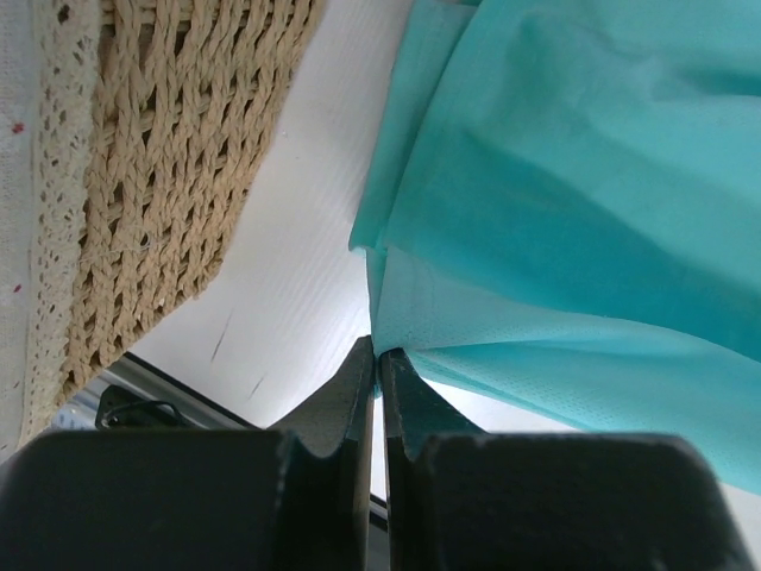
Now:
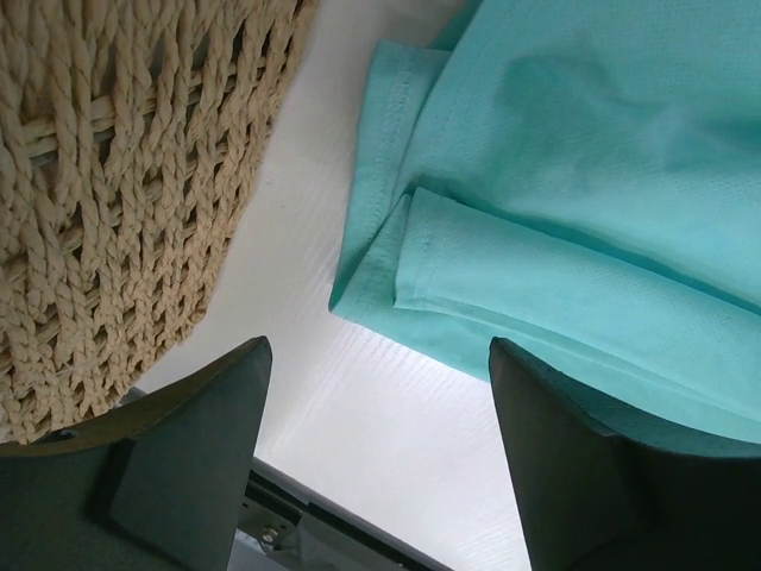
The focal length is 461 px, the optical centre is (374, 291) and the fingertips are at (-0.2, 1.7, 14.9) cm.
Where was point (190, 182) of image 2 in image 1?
[228, 108]
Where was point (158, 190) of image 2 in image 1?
[207, 103]
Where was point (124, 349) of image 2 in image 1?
[156, 273]
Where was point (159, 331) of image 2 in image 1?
[182, 271]
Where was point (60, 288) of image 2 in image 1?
[129, 167]
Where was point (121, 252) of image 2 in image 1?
[173, 156]
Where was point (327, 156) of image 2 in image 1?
[339, 107]
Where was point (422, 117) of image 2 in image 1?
[451, 61]
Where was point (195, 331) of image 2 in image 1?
[207, 290]
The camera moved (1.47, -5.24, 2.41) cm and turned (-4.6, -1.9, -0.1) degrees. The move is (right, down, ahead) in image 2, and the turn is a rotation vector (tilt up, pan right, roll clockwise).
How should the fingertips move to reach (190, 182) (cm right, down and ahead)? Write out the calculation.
Same point in image 1: (228, 108)
Lens distortion: small
Without the rotation = (228, 108) rotated by (4.6, 1.9, 0.1) degrees = (240, 66)
Parallax in y = 66 − 182 = -116 px
Pixels from centre = 66 − 291 = -225 px
Depth = (focal length × move down − pixels from centre × move ahead) ÷ parallax = (461 × (-5.24) − (-225) × 2.41) ÷ (-116) = (-2415.64 − (-542.25)) ÷ (-116) = -1873.39 ÷ (-116) = 16.1 cm
Right of the camera = (x − centre x) × depth ÷ focal length = (190 − 374) × 16.1 ÷ 461 = -6.4 cm
Down from the camera = (y − centre y) × depth ÷ focal length = (182 − 291) × 16.1 ÷ 461 = -3.8 cm
Offset = (right, down, depth) − fingertips = (-6.4, -3.8, 16.1) − (-0.2, 1.7, 14.9) = (-6.2, -5.5, 1.2) cm
Between the fingers? no
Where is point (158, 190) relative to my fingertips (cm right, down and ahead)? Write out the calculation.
Same point in image 1: (207, 103)
Lens distortion: small
Without the rotation = (207, 103) rotated by (4.6, 1.9, 0.1) degrees = (219, 60)
Parallax in y = 60 − 190 = -130 px
Pixels from centre = 60 − 291 = -231 px
Depth = (focal length × move down − pixels from centre × move ahead) ÷ parallax = (461 × (-5.24) − (-231) × 2.41) ÷ (-130) = (-2415.64 − (-556.71)) ÷ (-130) = -1858.93 ÷ (-130) = 14.3 cm
Right of the camera = (x − centre x) × depth ÷ focal length = (158 − 374) × 14.3 ÷ 461 = -6.7 cm
Down from the camera = (y − centre y) × depth ÷ focal length = (190 − 291) × 14.3 ÷ 461 = -3.1 cm
Offset = (right, down, depth) − fingertips = (-6.7, -3.1, 14.3) − (-0.2, 1.7, 14.9) = (-6.5, -4.8, -0.6) cm
Between the fingers? no
